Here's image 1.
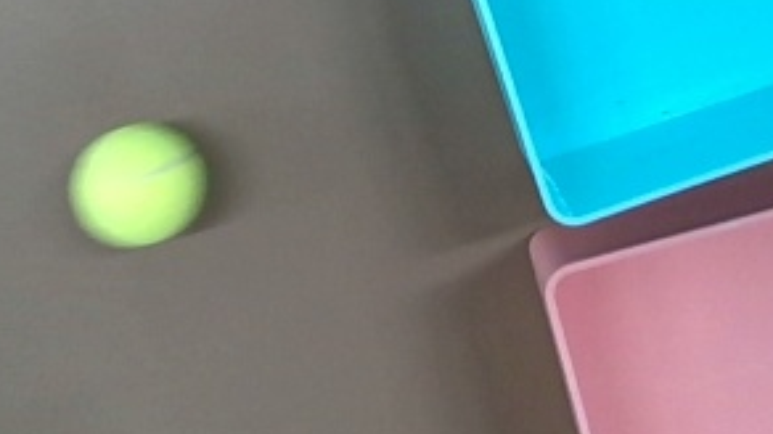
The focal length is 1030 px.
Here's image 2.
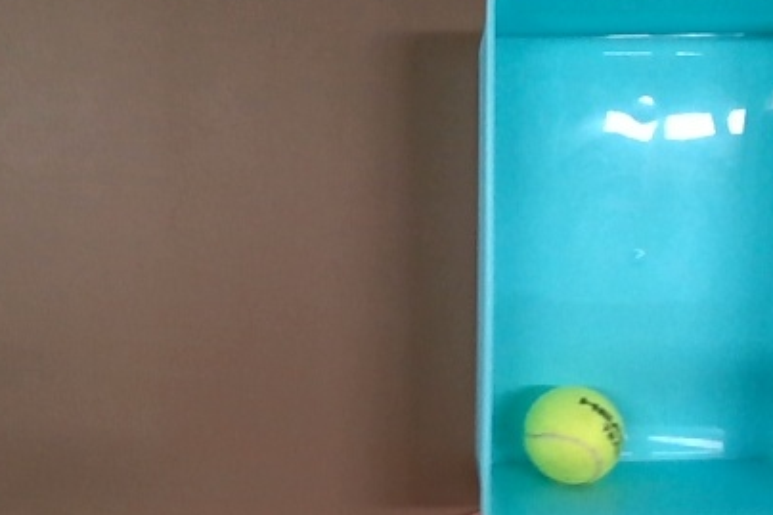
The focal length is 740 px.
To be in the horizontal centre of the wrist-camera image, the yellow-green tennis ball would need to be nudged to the left.
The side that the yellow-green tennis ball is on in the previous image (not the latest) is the left.
